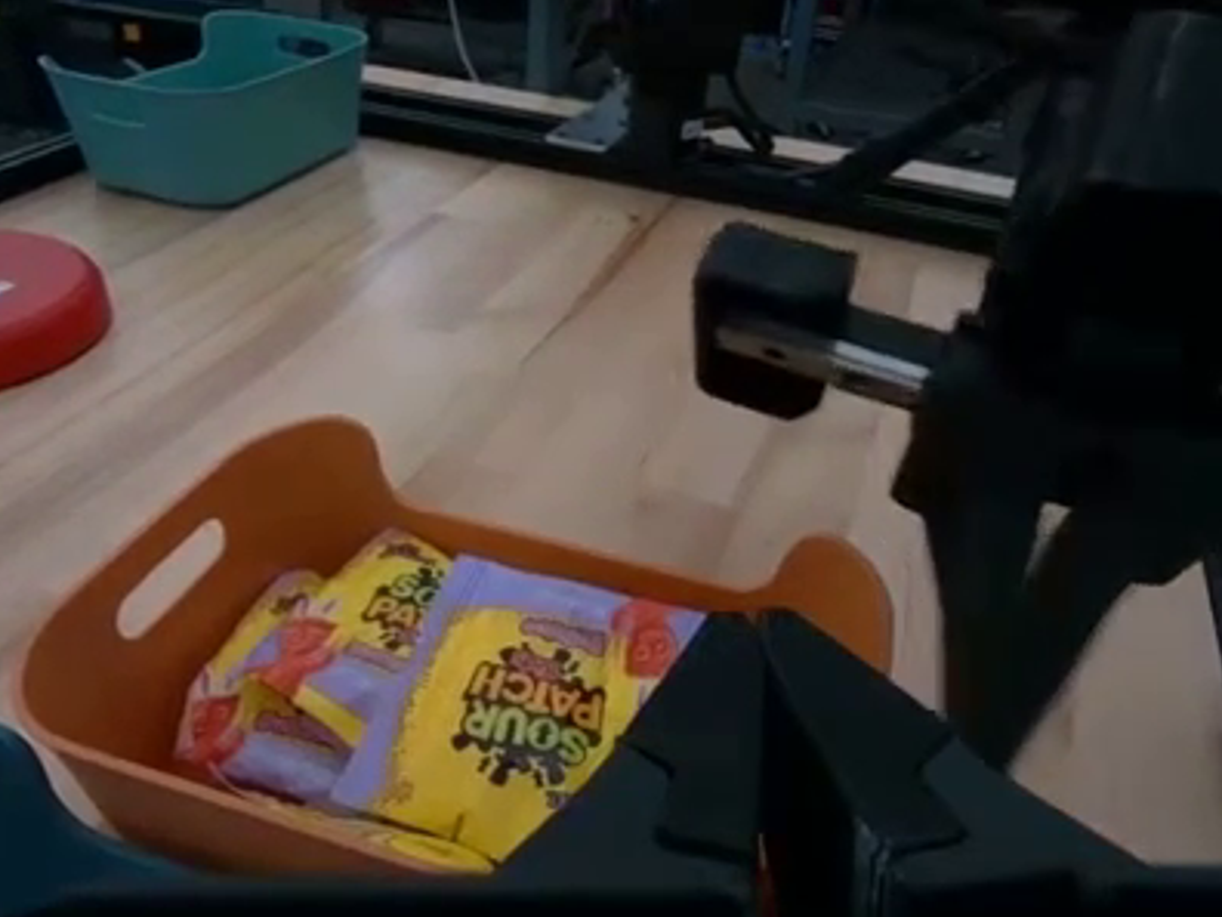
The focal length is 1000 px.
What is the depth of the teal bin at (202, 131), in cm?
67.9
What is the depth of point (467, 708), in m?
0.276
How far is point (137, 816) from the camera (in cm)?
23.2
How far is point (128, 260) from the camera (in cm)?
58.9
